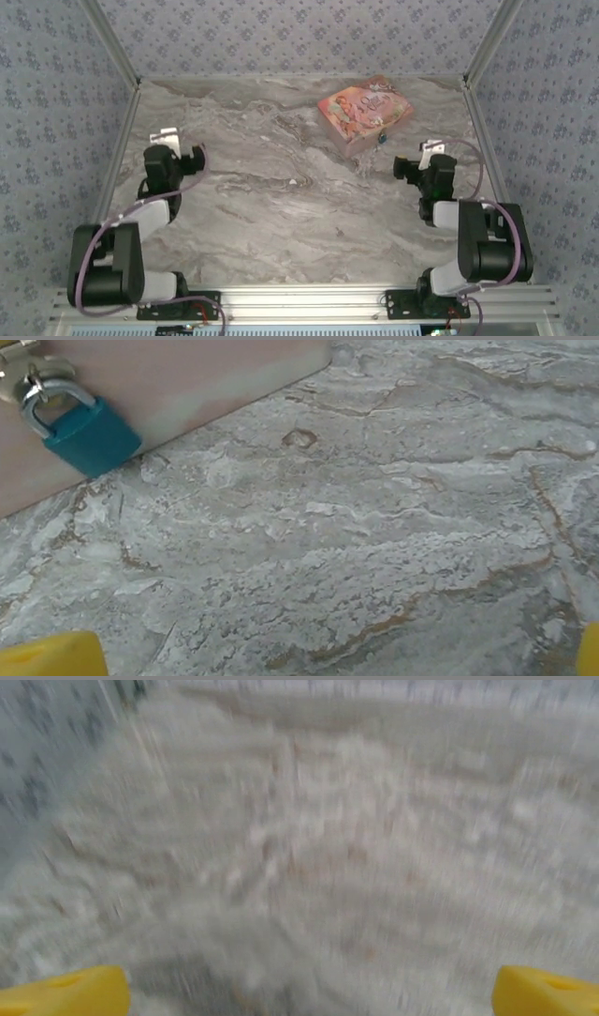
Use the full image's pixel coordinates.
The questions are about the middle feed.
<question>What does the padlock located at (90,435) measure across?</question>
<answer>0.024 meters</answer>
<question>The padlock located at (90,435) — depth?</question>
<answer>0.167 meters</answer>
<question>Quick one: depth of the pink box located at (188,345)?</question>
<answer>0.179 meters</answer>
